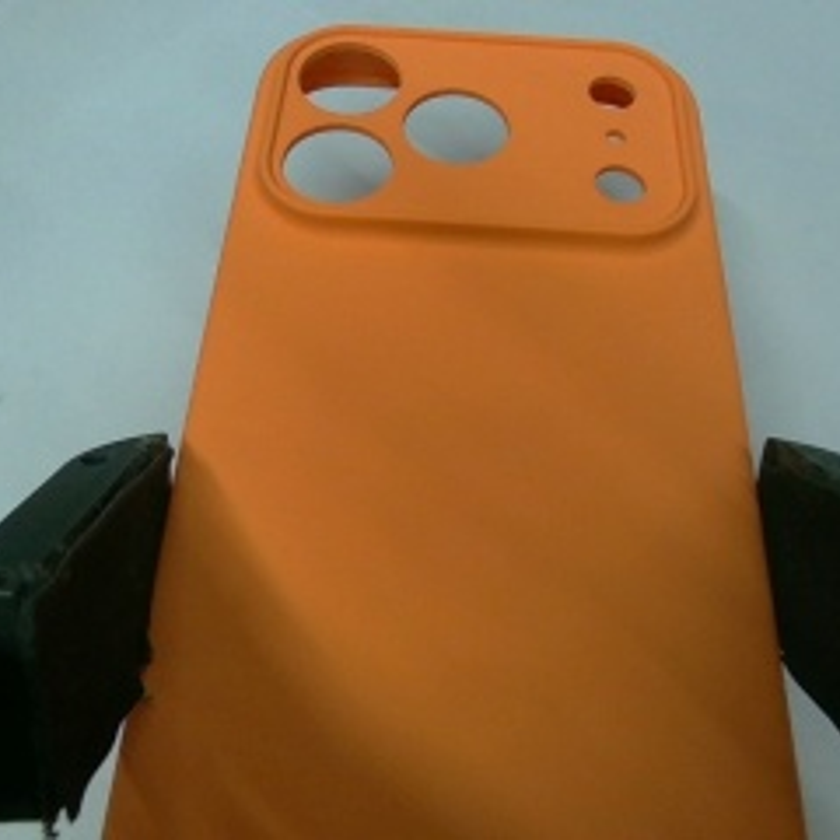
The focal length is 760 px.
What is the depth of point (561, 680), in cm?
7.5
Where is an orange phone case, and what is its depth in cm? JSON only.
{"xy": [463, 631], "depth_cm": 7.7}
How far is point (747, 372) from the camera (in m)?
0.146
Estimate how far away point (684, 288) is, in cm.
9.5
